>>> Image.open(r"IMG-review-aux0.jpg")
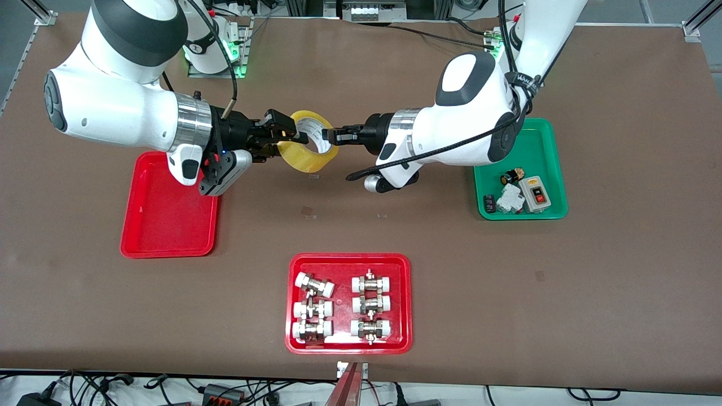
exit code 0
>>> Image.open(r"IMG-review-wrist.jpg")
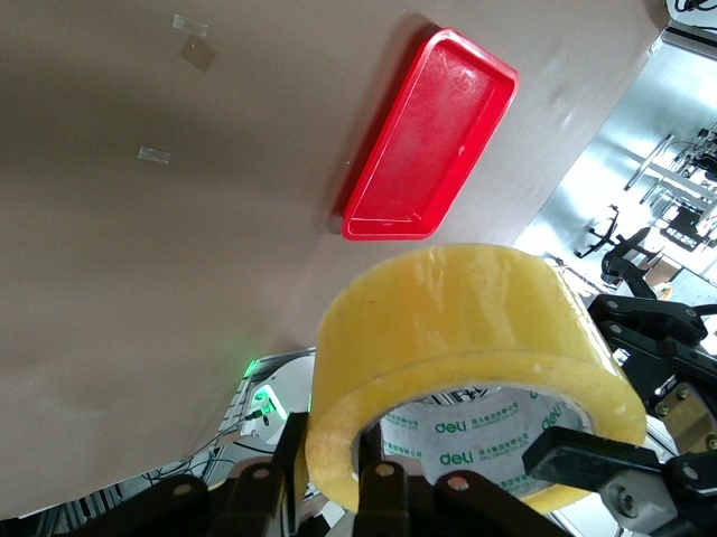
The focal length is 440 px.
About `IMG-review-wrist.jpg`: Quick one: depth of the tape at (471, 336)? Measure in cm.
11.3 centimetres.

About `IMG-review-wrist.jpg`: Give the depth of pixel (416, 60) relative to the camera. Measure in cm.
58.5 centimetres.

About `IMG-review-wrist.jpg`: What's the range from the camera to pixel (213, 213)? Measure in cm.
54.7 centimetres.

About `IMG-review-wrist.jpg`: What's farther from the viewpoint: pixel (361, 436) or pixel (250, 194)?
Pixel (250, 194).

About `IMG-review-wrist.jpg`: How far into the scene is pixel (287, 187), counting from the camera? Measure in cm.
59.8 centimetres.

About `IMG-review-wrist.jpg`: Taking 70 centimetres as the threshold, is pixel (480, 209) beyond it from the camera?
Yes.

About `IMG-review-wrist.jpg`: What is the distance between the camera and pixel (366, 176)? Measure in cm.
66.7 centimetres.

